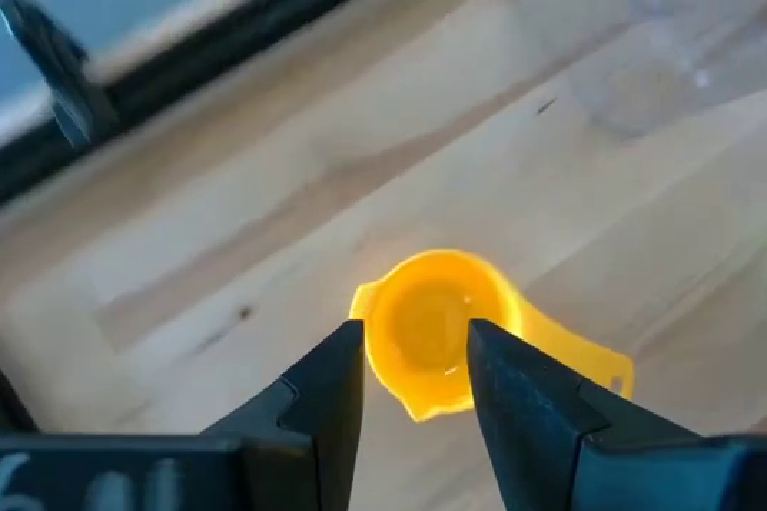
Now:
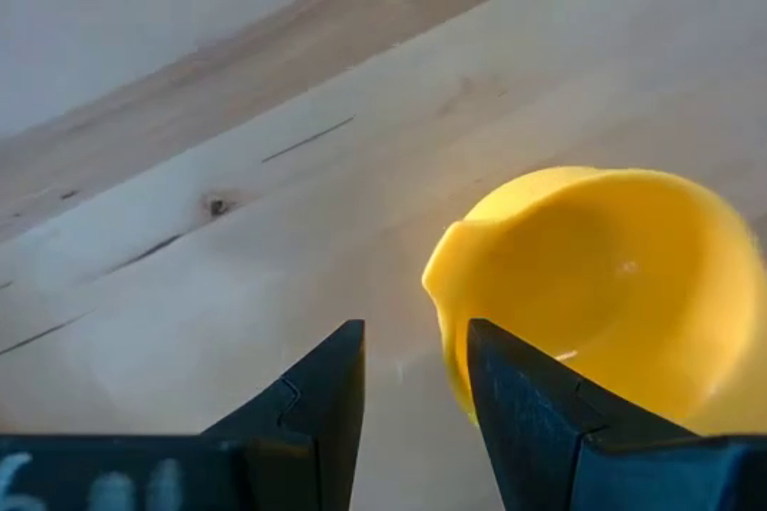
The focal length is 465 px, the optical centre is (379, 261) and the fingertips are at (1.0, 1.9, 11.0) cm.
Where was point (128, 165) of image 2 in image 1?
[196, 297]
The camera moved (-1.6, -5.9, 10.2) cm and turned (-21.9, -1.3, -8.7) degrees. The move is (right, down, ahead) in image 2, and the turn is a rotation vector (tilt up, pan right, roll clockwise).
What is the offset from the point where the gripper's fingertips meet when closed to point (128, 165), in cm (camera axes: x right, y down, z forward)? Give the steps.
Match in image 1: (196, 297)
Lens distortion: small
Corrected for the turn = (196, 297) rotated by (21.9, 1.3, 8.7) degrees = (209, 86)
Shift in x = 209 - 128 = 81 px
Pixels from centre = 209 - 379 = -170 px
Depth = (focal length * move right - pixels from centre * move ahead) / shift = (465 * (-1.6) - (-170) * 10.2) / 81 = (-744 - (-1734)) / 81 = 990 / 81 = 12.2 cm
Right of the camera = (x - centre x) * depth / focal length = (128 - 379) * 12.2 / 465 = -6.6 cm
Down from the camera = (y - centre y) * depth / focal length = (165 - 261) * 12.2 / 465 = -2.5 cm
From the fingertips = (right, down, depth) - fingertips = (-6.6, -2.5, 12.2) - (1.0, 1.9, 11.0) = (-7.6, -4.4, 1.2) cm
Between the fingers? no
